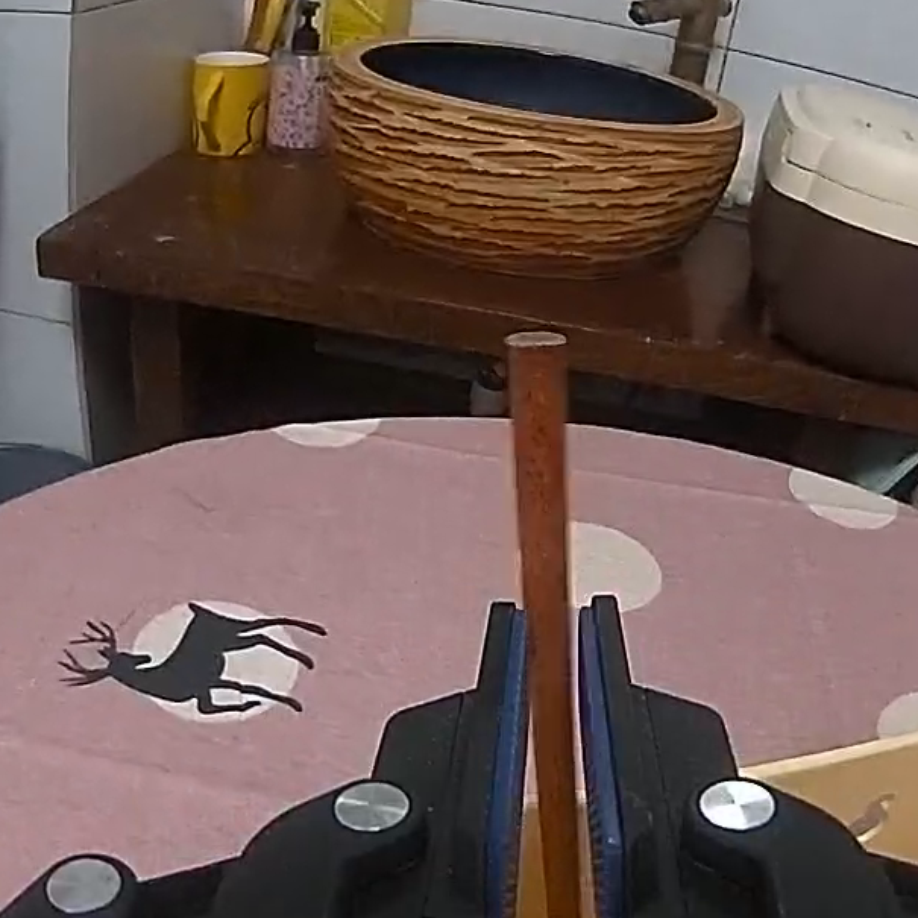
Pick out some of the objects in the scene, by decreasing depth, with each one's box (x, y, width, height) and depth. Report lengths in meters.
1. yellow cup: [191, 49, 79, 109]; 0.905 m
2. woven vessel sink: [331, 38, 411, 238]; 0.678 m

